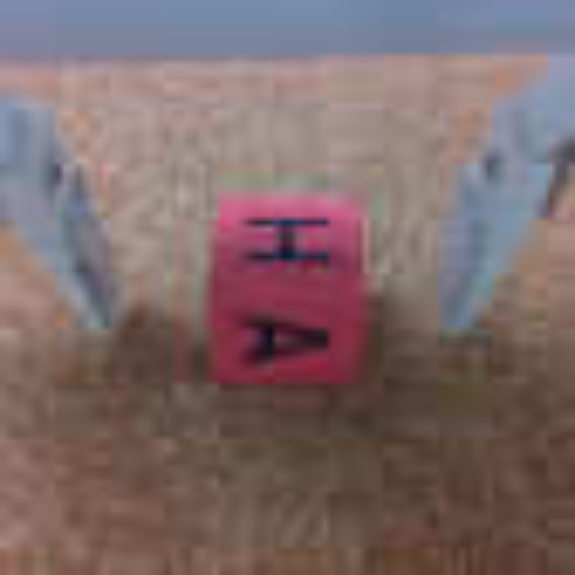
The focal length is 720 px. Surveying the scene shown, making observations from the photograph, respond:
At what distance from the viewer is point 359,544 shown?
0.598ft

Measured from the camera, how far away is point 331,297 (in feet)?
0.552

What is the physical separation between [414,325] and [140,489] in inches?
3.77

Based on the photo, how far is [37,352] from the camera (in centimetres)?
21.6

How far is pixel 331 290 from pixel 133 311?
0.271 ft

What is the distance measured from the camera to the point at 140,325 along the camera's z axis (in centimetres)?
22.3

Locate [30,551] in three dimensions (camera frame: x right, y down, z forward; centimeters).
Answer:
(-6.5, 6.5, 17.9)

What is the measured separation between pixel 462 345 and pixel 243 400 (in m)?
0.070

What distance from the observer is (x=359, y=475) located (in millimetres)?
195

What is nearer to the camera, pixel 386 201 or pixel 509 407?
pixel 509 407

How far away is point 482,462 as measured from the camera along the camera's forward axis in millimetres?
199

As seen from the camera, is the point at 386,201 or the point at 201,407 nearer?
the point at 201,407

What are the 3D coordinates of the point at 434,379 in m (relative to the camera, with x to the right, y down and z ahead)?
(0.042, 0.027, 0.215)

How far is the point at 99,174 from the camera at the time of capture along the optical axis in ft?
0.857

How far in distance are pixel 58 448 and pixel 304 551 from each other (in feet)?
0.236

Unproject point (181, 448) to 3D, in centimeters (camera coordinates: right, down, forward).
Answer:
(-3.1, 4.4, 19.8)

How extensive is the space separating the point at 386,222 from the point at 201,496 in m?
0.115

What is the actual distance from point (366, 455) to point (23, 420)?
95 mm

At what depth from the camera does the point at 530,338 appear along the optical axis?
226 mm

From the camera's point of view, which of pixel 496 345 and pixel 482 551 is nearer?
pixel 482 551

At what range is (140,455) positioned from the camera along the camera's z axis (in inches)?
7.72
